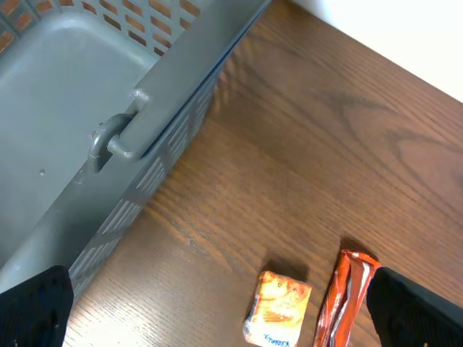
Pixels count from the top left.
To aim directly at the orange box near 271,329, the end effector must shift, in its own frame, down.
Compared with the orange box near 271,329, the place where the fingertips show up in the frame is higher.
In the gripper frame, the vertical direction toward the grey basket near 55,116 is down.
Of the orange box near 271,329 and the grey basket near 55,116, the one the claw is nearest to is the orange box.
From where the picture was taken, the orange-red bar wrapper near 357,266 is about 13.8 in away.
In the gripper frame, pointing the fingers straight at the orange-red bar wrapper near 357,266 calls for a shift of 6.2 in to the right and 6.9 in down.
